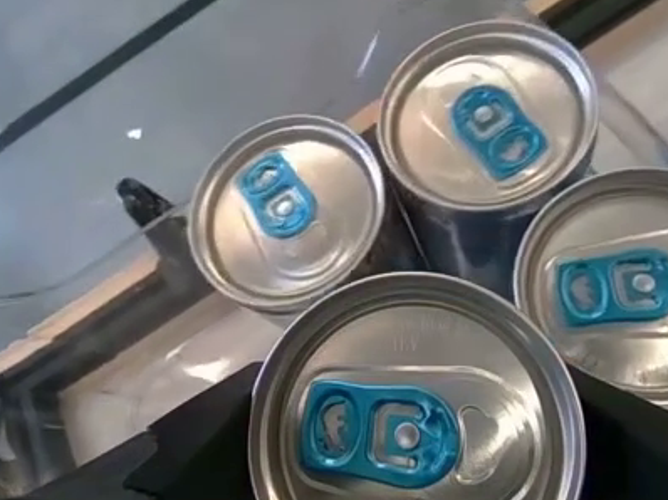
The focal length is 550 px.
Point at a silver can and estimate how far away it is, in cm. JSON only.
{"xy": [418, 423], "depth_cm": 8.0}
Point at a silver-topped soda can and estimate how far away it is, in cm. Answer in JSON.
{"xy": [489, 111], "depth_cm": 12.7}
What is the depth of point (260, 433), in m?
0.083
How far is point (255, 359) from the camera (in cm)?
27.8
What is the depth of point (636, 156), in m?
0.257
